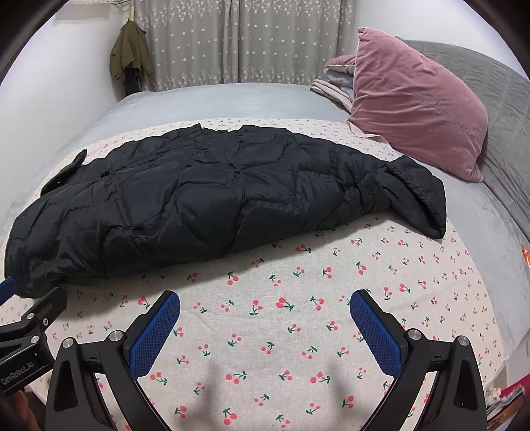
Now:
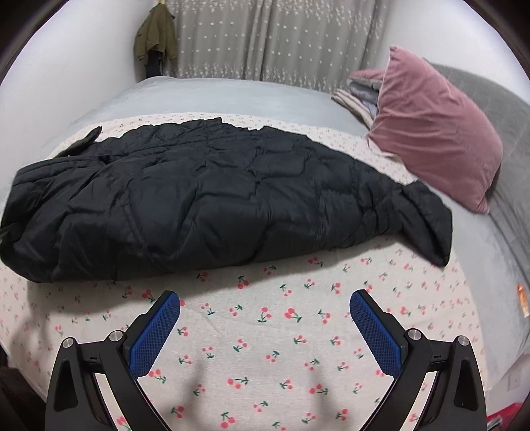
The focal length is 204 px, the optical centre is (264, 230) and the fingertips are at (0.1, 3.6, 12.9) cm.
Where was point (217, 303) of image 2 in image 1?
[208, 301]
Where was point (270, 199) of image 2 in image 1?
[248, 184]
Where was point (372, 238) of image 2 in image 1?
[360, 217]
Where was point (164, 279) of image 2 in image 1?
[157, 284]
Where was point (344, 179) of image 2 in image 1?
[323, 161]
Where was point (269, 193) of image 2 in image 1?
[247, 180]
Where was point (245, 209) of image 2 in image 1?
[222, 192]
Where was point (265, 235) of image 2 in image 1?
[241, 214]
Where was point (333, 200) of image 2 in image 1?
[311, 180]
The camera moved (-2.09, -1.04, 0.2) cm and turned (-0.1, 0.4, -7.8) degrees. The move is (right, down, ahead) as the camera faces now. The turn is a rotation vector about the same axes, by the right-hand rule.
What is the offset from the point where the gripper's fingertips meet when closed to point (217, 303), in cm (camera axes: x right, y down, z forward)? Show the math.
Same point in image 1: (208, 301)
Lens distortion: small
With the camera's turn undone = (208, 301) rotated by (0.1, -0.4, 7.8) degrees = (197, 292)
Disparity in x = 197 - 217 = -20 px
Pixels from centre = 197 - 264 = -67 px
Depth = (focal length · move right - pixels from centre · move ahead) / disparity = (204 · (-2.09) - (-67) · 0.2) / (-20) = (-426.36 - (-13.4)) / (-20) = -412.96 / (-20) = 20.6 cm
Right of the camera ≈ -5.1 cm
Down from the camera ≈ 7.8 cm
From the fingertips = (right, down, depth) - fingertips = (-5.1, 7.8, 20.6) - (0.1, 3.6, 12.9) = (-5.2, 4.2, 7.7) cm
Between the fingers? no
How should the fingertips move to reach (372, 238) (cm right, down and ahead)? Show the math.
Same point in image 1: (360, 217)
Lens distortion: too large to triangulate
Depth ≈ 27.3 cm
Right of the camera ≈ 16.1 cm
Down from the camera ≈ 1.1 cm
From the fingertips = (right, down, depth) - fingertips = (16.1, 1.1, 27.3) - (0.1, 3.6, 12.9) = (16.0, -2.5, 14.4) cm
Between the fingers? no
